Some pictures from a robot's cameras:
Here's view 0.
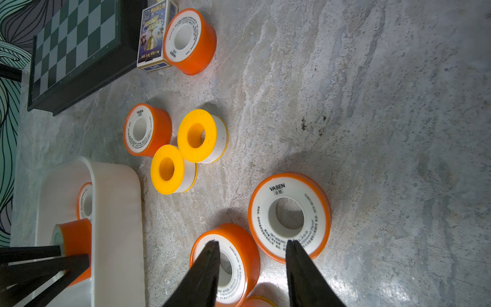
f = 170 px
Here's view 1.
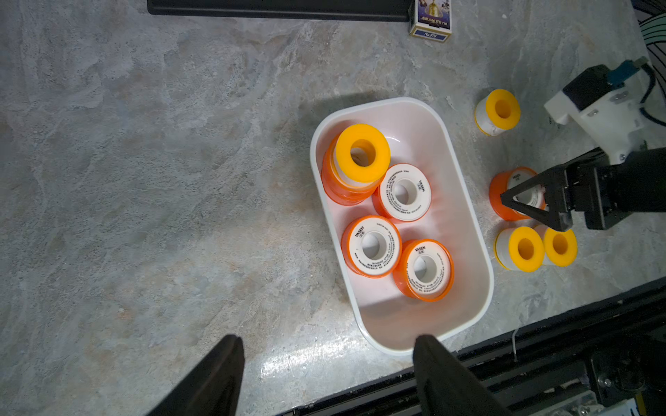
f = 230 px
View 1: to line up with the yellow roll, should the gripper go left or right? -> Right
